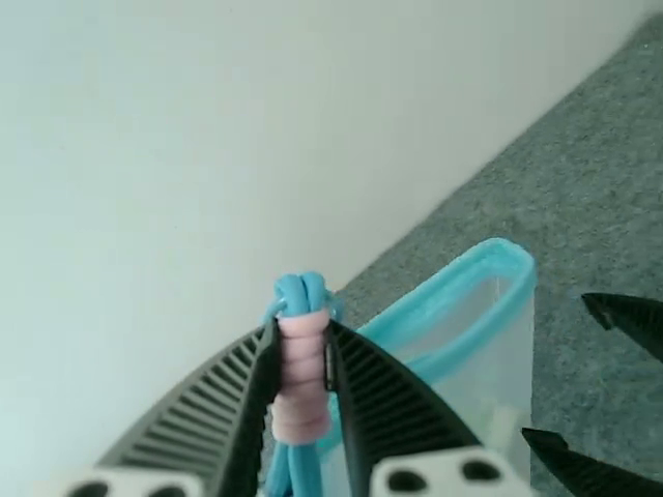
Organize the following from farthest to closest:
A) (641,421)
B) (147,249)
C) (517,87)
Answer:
(517,87), (147,249), (641,421)

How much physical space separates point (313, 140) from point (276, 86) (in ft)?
0.212

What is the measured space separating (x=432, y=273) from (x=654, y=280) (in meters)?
0.192

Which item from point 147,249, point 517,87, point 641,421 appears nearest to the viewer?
point 641,421

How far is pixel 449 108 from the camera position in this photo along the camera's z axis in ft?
1.713

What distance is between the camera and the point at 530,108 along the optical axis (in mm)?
573

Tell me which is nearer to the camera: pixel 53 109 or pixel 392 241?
pixel 53 109

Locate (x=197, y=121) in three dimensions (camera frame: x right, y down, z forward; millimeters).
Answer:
(-116, -115, 409)

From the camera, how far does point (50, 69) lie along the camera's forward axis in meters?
0.345

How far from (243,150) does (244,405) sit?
0.376 meters

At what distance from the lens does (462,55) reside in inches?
19.68

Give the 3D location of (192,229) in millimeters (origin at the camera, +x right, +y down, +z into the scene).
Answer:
(-134, -23, 453)

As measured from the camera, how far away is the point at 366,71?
459mm

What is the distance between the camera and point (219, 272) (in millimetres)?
488

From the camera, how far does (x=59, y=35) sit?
0.338 meters

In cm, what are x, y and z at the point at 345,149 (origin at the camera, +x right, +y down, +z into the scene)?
(1.6, -10.8, 48.7)

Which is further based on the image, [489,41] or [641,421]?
[489,41]

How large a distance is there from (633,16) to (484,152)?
0.839ft

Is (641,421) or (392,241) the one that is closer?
(641,421)

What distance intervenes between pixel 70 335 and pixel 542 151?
1.729ft

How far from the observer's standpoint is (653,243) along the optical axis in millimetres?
405

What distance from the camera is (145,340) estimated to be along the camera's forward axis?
486 millimetres

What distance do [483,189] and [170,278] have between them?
35.3cm
